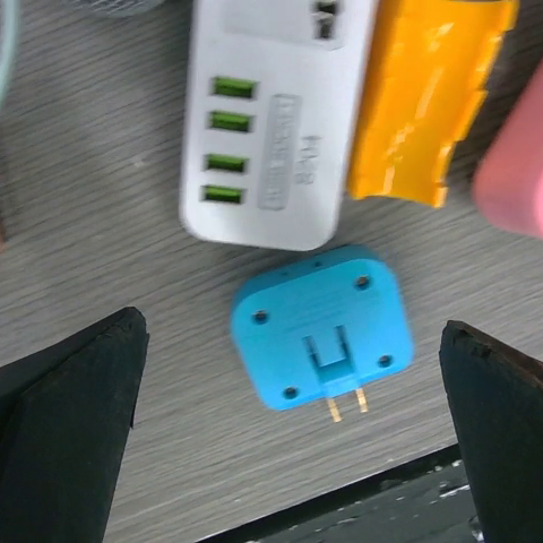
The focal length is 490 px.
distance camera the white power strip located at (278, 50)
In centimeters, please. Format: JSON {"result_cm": 14}
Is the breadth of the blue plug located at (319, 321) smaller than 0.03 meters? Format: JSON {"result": false}
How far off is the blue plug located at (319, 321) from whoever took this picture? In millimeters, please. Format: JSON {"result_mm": 186}
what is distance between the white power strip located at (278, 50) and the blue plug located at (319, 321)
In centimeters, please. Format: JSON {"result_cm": 10}
